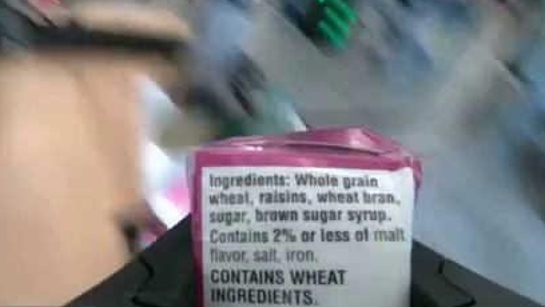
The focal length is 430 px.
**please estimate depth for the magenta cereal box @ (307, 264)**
7.2 cm

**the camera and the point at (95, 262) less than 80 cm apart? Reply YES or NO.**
YES

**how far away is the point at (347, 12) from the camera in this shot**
359.6 cm

